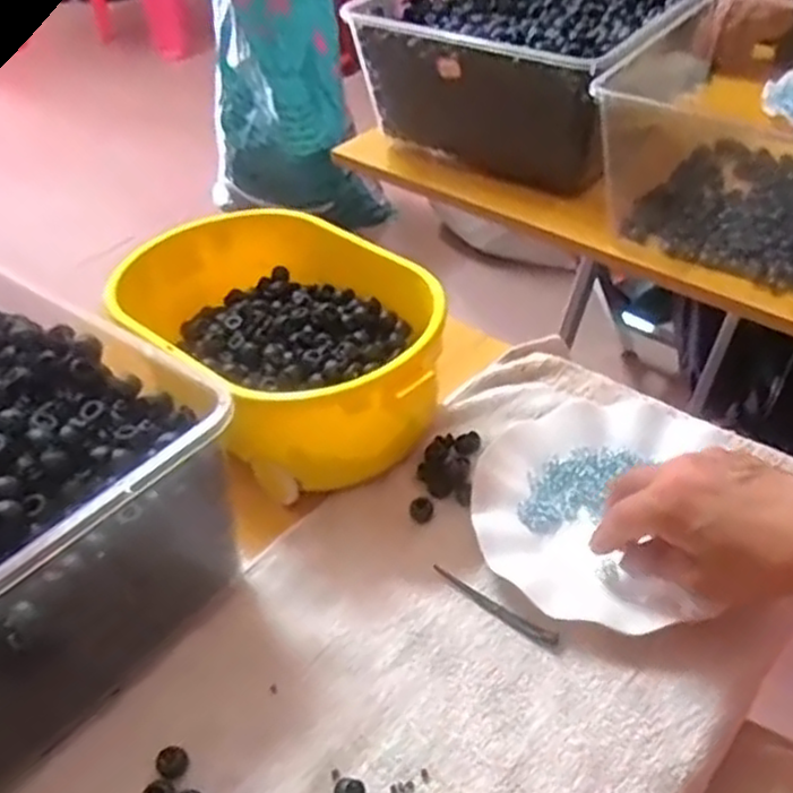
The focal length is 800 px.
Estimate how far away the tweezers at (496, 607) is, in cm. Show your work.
Opposite edges: (434, 571), (559, 642)
Real span parallel to the image plane ≈ 8.5 cm
Span in pixels = √((559 - 434)² + (642 - 571)²) = 144 px
Distance from the camera = focal length · real span / span in pixels = 800 · 8.5 / 144 = 47.2 cm
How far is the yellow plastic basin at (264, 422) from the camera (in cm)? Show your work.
Opposite edges: (184, 224), (397, 462)
Real span parallel to the image plane ≈ 22.4 cm
Span in pixels = √((397 - 184)² + (462 - 224)²) = 319 px
Distance from the camera = focal length · real span / span in pixels = 800 · 22.4 / 319 = 56.2 cm
